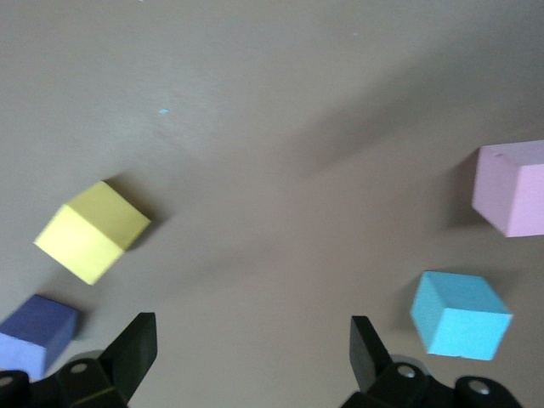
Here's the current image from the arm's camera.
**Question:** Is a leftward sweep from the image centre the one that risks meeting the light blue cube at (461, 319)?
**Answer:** No

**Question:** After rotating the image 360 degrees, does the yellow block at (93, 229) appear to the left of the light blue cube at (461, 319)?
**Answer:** Yes

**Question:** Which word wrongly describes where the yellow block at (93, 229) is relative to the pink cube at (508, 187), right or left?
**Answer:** Right

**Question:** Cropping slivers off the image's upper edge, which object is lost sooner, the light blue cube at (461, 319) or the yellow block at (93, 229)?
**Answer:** The yellow block

